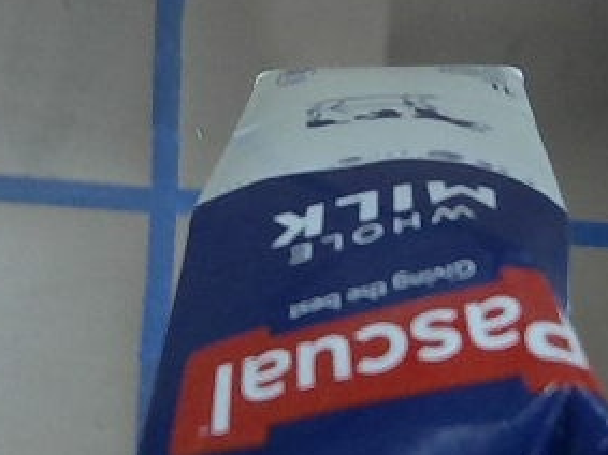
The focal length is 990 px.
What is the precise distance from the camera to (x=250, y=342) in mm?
142

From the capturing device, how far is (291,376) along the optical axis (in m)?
0.134

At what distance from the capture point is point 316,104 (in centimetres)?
22.9

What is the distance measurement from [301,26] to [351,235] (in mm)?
209

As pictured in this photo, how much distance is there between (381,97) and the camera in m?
0.227

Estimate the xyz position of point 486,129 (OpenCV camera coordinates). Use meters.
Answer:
(0.038, -0.020, 0.204)

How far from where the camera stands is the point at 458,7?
355 mm

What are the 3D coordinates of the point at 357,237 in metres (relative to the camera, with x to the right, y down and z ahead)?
(0.009, 0.002, 0.160)

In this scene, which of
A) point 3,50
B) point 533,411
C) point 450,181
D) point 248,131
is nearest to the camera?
point 533,411

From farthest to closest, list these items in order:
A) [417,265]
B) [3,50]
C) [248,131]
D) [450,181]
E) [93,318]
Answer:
[93,318] > [3,50] > [248,131] > [450,181] > [417,265]

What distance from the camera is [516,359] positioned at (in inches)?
4.98

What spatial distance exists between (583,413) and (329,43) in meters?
0.255

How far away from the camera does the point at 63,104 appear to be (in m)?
0.362

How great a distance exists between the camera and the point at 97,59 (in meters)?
0.358

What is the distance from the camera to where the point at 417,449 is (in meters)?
0.120

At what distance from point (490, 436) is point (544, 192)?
7.1 cm

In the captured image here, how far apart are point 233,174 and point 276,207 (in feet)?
0.081

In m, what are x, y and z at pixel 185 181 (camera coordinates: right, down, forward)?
(-0.044, -0.017, 0.369)

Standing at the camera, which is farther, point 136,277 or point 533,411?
point 136,277

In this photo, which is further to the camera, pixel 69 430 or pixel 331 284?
pixel 69 430

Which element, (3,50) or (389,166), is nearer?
(389,166)

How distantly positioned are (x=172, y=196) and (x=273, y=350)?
0.777ft

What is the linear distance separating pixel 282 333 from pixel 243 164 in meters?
0.069
